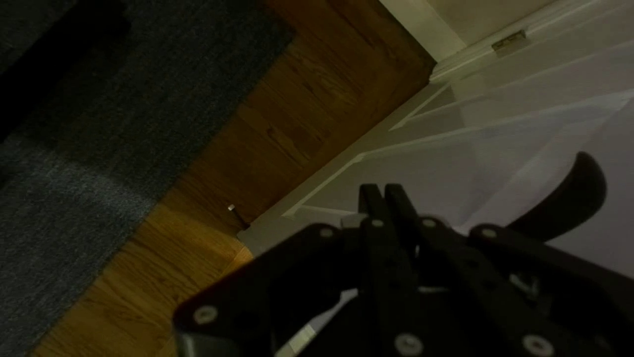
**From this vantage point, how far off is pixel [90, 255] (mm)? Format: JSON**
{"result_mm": 919}

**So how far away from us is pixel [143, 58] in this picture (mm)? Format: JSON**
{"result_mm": 967}

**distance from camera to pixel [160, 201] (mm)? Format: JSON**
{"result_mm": 977}

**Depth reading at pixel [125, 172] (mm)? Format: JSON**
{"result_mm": 950}

